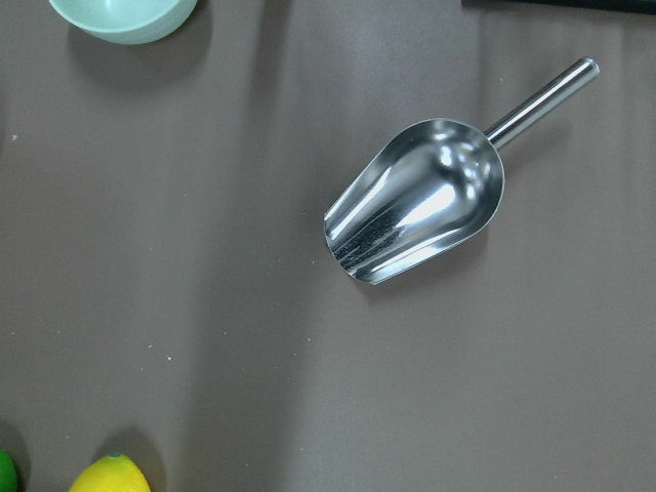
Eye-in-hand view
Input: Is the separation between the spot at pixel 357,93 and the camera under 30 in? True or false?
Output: true
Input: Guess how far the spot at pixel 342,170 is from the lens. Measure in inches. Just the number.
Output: 15.9
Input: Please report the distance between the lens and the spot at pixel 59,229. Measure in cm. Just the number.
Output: 41.5
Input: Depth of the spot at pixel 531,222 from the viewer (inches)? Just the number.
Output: 15.3
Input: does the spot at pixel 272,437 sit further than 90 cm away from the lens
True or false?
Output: false
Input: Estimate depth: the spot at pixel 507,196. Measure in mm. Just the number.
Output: 392
